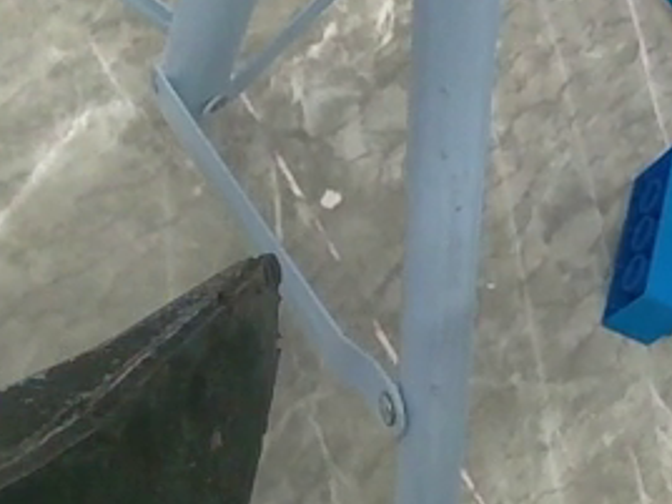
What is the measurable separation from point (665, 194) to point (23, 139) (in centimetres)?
20.6

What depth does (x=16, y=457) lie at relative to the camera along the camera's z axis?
0.290ft

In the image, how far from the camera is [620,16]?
16.88 inches

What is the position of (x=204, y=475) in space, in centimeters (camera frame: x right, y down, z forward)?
(-1.3, 2.4, 12.2)

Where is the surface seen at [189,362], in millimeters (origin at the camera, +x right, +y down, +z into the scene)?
(-14, 11, 116)

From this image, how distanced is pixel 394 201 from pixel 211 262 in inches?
2.56

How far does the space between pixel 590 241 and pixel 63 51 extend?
0.187 m

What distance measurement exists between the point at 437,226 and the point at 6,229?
18.6 centimetres

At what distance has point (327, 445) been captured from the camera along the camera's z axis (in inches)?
13.07

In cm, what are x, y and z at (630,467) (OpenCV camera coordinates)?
(9.8, 7.2, 35.5)

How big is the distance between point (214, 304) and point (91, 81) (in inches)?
9.58

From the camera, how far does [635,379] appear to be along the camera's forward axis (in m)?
0.367

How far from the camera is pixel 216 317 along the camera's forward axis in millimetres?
125

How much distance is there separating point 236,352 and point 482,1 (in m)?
0.066

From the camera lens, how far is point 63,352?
32.4cm

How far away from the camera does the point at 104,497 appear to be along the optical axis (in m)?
0.096

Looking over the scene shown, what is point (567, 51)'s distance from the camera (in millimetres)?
414

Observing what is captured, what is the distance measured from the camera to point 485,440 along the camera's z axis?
345 mm
